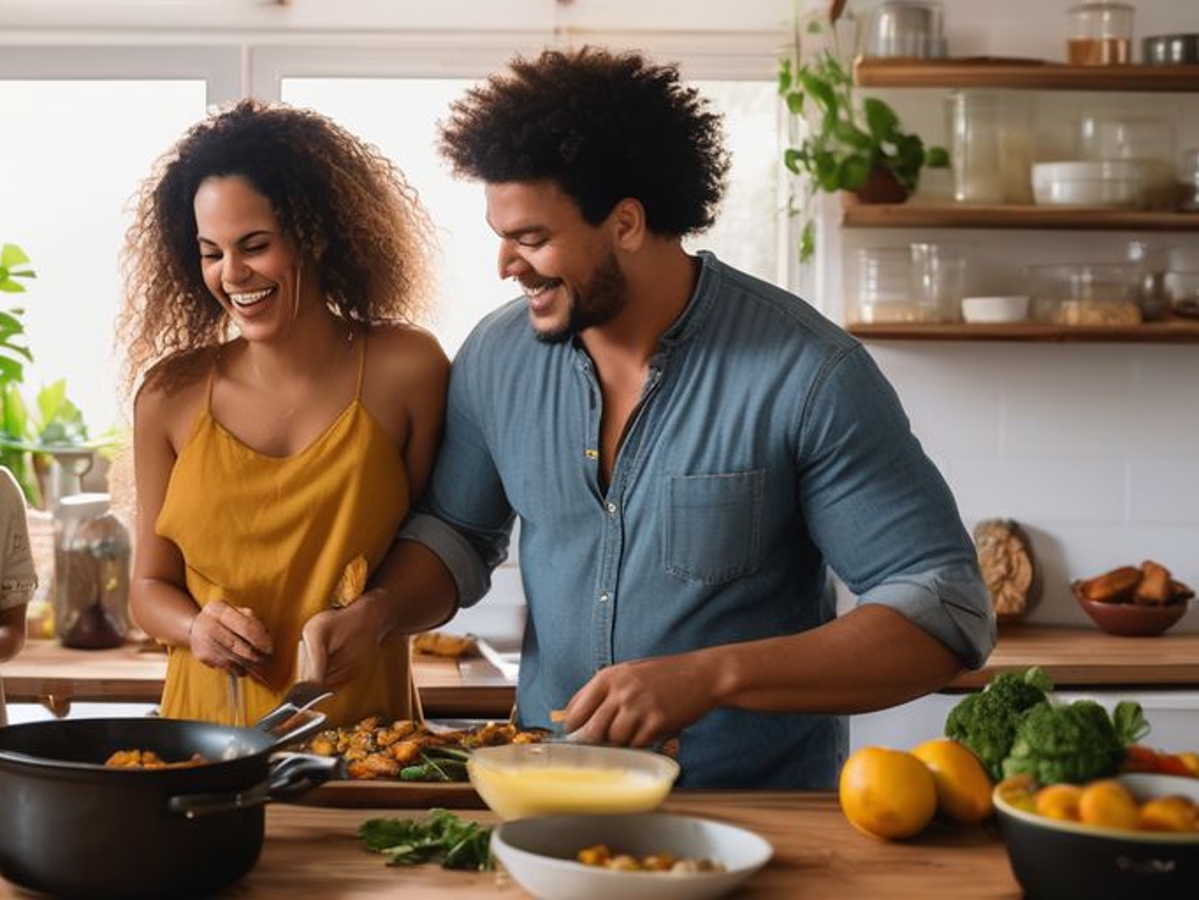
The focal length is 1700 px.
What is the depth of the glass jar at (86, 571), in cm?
376.0
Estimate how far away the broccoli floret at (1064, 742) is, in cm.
158.3
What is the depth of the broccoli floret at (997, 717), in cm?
174.6
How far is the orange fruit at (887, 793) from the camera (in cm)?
169.1
